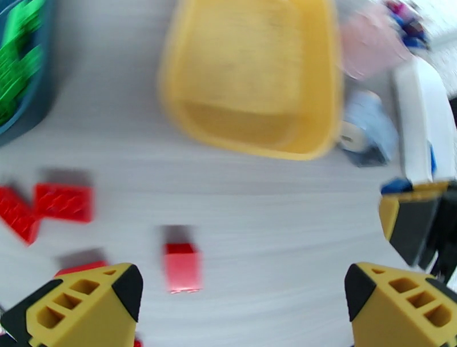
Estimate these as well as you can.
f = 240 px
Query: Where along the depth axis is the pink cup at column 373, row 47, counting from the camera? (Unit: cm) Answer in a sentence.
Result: The camera is 22.7 cm from the pink cup at column 373, row 47.
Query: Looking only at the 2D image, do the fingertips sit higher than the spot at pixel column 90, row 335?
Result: Yes.
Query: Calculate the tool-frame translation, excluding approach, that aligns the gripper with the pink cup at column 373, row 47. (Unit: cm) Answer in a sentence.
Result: The sideways and vertical offset from the gripper's axis to the pink cup at column 373, row 47 is 16.8 cm right and 11.2 cm up.
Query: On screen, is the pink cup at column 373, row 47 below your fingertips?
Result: No.
